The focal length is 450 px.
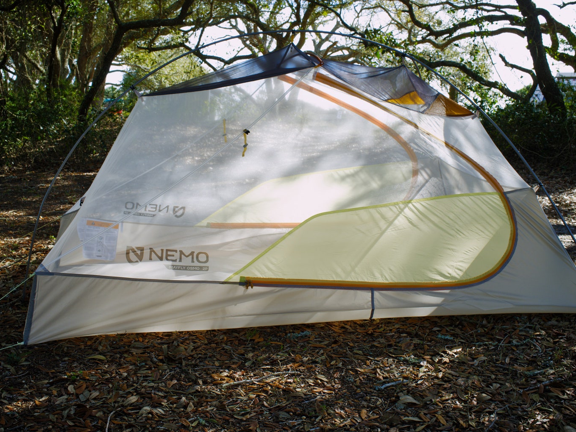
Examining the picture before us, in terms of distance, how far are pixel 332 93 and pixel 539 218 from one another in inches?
65.0

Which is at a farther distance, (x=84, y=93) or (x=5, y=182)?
(x=84, y=93)

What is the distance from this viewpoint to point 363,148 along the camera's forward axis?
3240 millimetres

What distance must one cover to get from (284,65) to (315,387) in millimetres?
1976

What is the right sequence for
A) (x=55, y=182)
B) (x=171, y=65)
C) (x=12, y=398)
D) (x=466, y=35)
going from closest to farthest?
(x=12, y=398)
(x=55, y=182)
(x=466, y=35)
(x=171, y=65)

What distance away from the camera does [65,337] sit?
102 inches

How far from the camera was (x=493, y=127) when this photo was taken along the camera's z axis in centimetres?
749

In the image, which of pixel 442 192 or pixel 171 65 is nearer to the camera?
pixel 442 192

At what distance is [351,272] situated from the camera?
2.91 m

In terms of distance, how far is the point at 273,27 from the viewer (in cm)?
1122

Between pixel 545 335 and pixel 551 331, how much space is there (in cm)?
7

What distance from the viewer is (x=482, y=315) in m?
3.00

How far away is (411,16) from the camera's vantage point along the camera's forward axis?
8.94 metres

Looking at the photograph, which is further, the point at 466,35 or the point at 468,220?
the point at 466,35

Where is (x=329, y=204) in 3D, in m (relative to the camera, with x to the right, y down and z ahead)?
(0.30, -0.09, 3.22)

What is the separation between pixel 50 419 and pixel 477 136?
3.13 metres

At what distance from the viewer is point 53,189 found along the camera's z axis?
6.34 m

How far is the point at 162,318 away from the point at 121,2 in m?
9.71

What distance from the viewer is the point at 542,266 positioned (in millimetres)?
2945

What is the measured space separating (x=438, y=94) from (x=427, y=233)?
1.01 m

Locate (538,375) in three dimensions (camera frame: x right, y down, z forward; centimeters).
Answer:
(134, 85, 240)

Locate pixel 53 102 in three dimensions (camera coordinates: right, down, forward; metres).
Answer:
(-4.33, -2.09, 8.15)

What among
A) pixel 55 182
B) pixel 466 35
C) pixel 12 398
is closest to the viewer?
pixel 12 398
